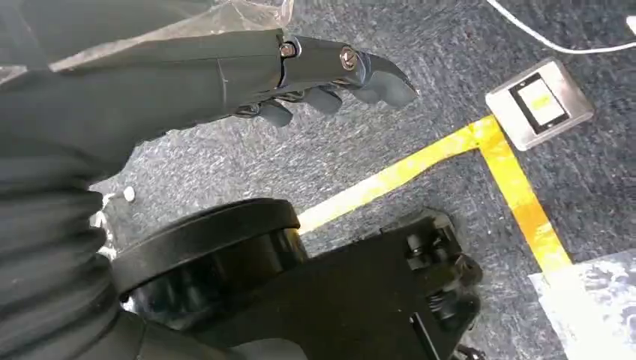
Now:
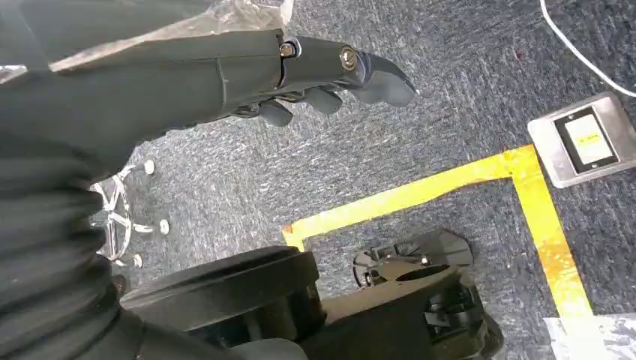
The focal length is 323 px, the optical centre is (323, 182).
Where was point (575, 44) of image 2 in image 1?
[517, 17]
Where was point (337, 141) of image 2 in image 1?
[312, 139]
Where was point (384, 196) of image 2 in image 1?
[364, 185]
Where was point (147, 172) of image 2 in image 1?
[127, 199]
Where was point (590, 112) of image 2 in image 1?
[538, 77]
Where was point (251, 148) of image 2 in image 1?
[229, 158]
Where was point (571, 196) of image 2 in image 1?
[535, 156]
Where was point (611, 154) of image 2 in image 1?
[563, 112]
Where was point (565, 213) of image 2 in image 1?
[531, 173]
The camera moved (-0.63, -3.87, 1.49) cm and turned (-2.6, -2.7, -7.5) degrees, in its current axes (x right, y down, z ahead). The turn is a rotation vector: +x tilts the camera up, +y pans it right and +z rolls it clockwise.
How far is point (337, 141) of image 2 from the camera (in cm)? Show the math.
Match in image 1: (312, 139)
Lens distortion: small
With the camera's turn undone = (312, 139) rotated by (2.6, 2.7, 7.5) degrees = (334, 124)
Parallax in y = 124 − 141 = -17 px
Pixels from centre = 124 − 182 = -58 px
Depth = (focal length × move down − pixels from centre × move ahead) / parallax = (323 × (-3.87) − (-58) × 1.49) / (-17) = (-1250.01 − (-86.42)) / (-17) = -1163.59 / (-17) = 68.4 cm
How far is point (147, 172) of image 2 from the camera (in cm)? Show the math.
Match in image 1: (127, 199)
Lens distortion: small
With the camera's turn undone = (127, 199) rotated by (2.6, 2.7, 7.5) degrees = (148, 160)
Parallax in y = 160 − 172 = -12 px
Pixels from centre = 160 − 182 = -22 px
Depth = (focal length × move down − pixels from centre × move ahead) / parallax = (323 × (-3.87) − (-22) × 1.49) / (-12) = (-1250.01 − (-32.78)) / (-12) = -1217.23 / (-12) = 101.4 cm
